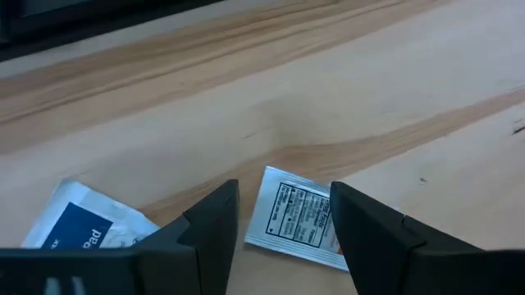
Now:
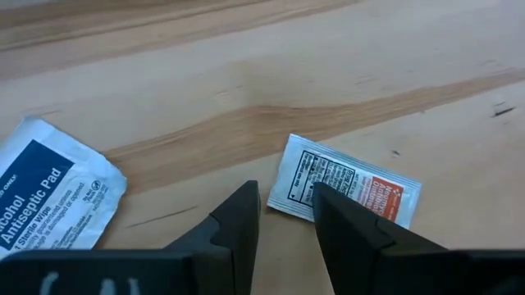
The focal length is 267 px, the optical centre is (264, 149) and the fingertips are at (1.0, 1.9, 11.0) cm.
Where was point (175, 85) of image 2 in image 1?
[203, 135]
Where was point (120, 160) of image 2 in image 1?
[156, 215]
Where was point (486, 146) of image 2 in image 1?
[508, 164]
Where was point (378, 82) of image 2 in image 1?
[399, 110]
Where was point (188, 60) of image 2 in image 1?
[213, 107]
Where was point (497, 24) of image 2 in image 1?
[510, 42]
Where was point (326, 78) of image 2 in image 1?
[349, 112]
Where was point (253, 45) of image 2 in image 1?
[275, 86]
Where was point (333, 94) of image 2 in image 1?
[358, 128]
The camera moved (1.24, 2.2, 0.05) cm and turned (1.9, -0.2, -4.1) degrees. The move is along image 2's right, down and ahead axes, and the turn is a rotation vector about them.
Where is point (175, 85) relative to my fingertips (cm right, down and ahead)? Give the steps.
Match in image 1: (203, 135)
Lens distortion: small
Without the rotation = (203, 135) rotated by (-1.9, 0.2, 4.1) degrees = (205, 140)
Parallax in y = 140 − 85 = 55 px
Pixels from centre = 140 − 149 = -9 px
Depth = (focal length × move down − pixels from centre × move ahead) ÷ parallax = (267 × 2.2 − (-9) × 0.05) ÷ 55 = (587.4 − (-0.45)) ÷ 55 = 587.85 ÷ 55 = 10.7 cm
Right of the camera = (x − centre x) × depth ÷ focal length = (175 − 264) × 10.7 ÷ 267 = -3.6 cm
Down from the camera = (y − centre y) × depth ÷ focal length = (85 − 149) × 10.7 ÷ 267 = -2.6 cm
Offset = (right, down, depth) − fingertips = (-3.6, -2.6, 10.7) − (1.0, 1.9, 11.0) = (-4.6, -4.5, -0.3) cm
Between the fingers? no
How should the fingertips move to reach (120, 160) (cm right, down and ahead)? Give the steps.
Match in image 1: (156, 215)
Lens distortion: small
Without the rotation = (156, 215) rotated by (-1.9, 0.2, 4.1) degrees = (151, 216)
Parallax in y = 216 − 160 = 56 px
Pixels from centre = 216 − 149 = 67 px
Depth = (focal length × move down − pixels from centre × move ahead) ÷ parallax = (267 × 2.2 − 67 × 0.05) ÷ 56 = (587.4 − 3.35) ÷ 56 = 584.05 ÷ 56 = 10.4 cm
Right of the camera = (x − centre x) × depth ÷ focal length = (120 − 264) × 10.4 ÷ 267 = -5.6 cm
Down from the camera = (y − centre y) × depth ÷ focal length = (160 − 149) × 10.4 ÷ 267 = 0.4 cm
Offset = (right, down, depth) − fingertips = (-5.6, 0.4, 10.4) − (1.0, 1.9, 11.0) = (-6.6, -1.5, -0.6) cm
Between the fingers? no
